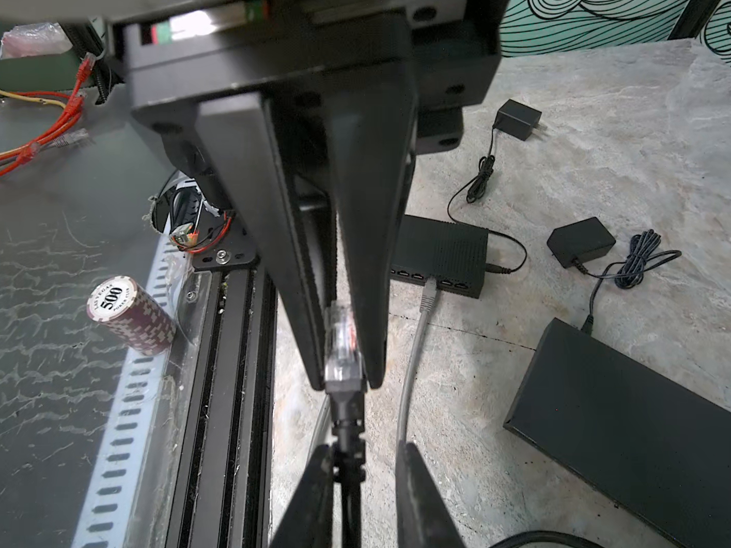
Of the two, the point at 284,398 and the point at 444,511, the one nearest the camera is the point at 444,511.
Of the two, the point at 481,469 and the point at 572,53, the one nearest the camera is the point at 481,469.
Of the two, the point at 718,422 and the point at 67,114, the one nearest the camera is the point at 718,422.
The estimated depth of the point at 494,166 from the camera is 0.45 metres.
